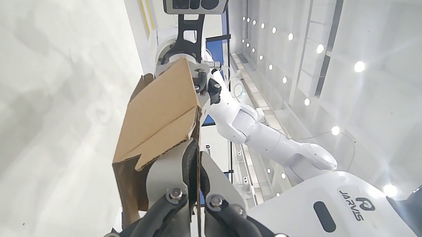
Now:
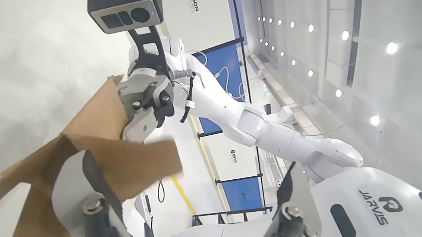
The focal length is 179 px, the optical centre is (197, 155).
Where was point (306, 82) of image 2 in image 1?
[280, 88]
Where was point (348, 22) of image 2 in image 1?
[324, 36]
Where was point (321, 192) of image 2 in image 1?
[305, 190]
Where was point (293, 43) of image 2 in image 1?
[273, 48]
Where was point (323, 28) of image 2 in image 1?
[301, 38]
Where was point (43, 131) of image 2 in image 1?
[52, 108]
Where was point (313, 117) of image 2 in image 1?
[282, 121]
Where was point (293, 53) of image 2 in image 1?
[271, 58]
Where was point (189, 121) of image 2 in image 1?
hidden
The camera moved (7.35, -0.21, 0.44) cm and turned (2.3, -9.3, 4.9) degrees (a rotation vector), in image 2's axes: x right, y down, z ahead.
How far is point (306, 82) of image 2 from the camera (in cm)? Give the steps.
In image 1: (280, 88)
Lens distortion: too large to triangulate
Estimated depth ≈ 538.4 cm
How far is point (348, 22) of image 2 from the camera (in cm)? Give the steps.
In image 1: (324, 36)
Lens distortion: too large to triangulate
Estimated depth ≈ 353.0 cm
